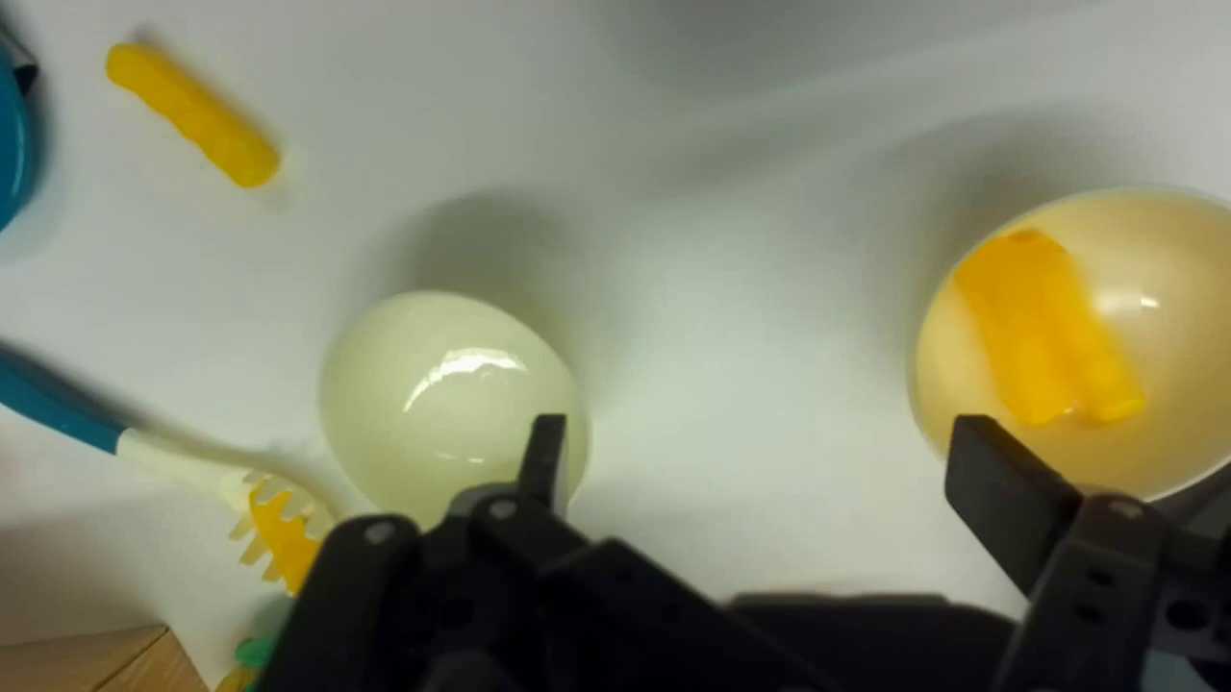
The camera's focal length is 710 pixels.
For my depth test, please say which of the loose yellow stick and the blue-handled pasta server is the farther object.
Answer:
The blue-handled pasta server
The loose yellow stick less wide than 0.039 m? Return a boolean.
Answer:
True
